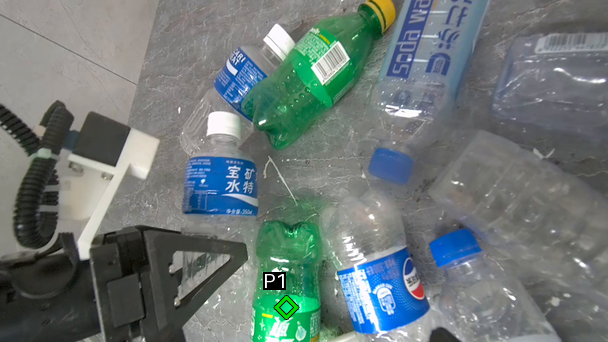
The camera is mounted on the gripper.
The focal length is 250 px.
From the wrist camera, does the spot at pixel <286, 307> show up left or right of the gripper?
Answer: left
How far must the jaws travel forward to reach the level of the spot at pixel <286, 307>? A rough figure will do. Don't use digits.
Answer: eight centimetres
